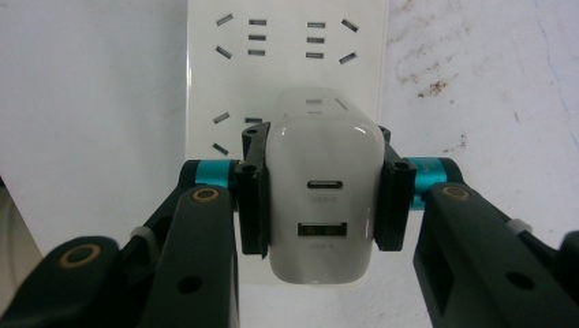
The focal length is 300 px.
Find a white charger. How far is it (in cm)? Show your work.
Pixel: (324, 148)
Edge pixels: (271, 185), (378, 185)
Apparent size = 378 − 271 = 107 px
Physical size ≈ 3.1 cm
Depth = focal length × physical size ÷ apparent size = 300 × 3.1 ÷ 107 = 8.7 cm
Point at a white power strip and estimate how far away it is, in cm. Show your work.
Pixel: (272, 45)
Edge pixels: (187, 79), (383, 79)
Apparent size = 383 − 187 = 196 px
Physical size ≈ 8.5 cm
Depth = focal length × physical size ÷ apparent size = 300 × 8.5 ÷ 196 = 13.0 cm
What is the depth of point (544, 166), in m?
0.161
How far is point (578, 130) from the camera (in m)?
0.158
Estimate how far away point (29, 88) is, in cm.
16.2
